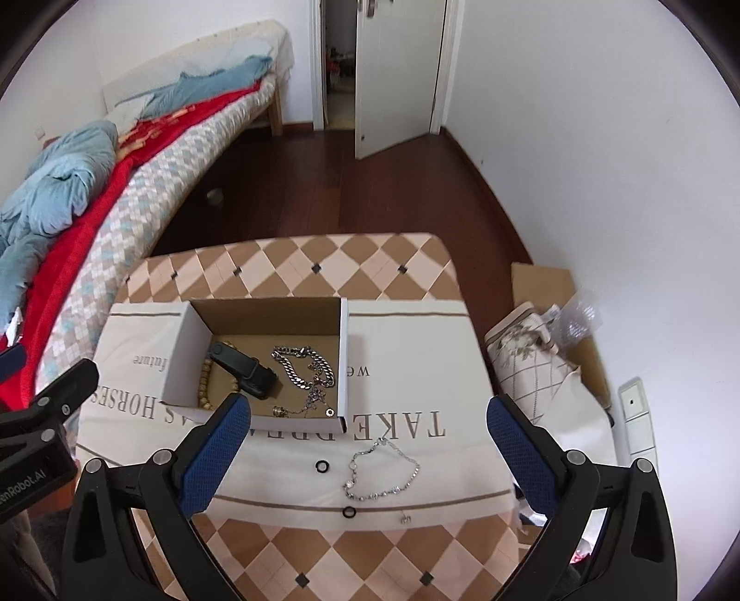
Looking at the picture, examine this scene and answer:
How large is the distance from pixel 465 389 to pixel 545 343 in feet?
1.519

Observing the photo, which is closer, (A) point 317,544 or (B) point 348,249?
(A) point 317,544

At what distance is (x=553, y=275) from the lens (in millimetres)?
698

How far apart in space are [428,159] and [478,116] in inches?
17.10

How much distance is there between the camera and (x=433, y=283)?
389mm

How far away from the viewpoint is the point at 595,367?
592mm

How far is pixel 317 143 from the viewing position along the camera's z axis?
1.642 metres

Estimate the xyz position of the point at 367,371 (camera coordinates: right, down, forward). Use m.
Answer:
(0.000, 0.064, 0.315)

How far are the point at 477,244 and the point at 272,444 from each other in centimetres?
111.6

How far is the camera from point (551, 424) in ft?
1.635

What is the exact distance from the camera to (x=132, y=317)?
1.107 ft

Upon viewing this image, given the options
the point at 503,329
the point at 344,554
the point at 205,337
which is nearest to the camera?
the point at 344,554

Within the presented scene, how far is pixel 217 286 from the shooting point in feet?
1.227

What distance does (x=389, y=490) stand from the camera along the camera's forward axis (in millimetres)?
242

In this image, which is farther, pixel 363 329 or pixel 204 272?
pixel 204 272

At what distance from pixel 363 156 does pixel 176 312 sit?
1.491 m

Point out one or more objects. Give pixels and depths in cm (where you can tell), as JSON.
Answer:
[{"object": "thin silver bracelet", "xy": [383, 471]}, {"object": "thick silver chain", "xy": [302, 367]}, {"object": "black watch band", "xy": [243, 367]}, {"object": "wooden bead bracelet", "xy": [203, 381]}, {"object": "open cardboard box", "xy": [343, 351], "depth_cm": 24.7}, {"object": "ring", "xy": [323, 466]}]

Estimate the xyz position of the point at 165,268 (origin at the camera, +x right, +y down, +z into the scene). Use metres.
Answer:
(-0.344, -0.078, 0.392)
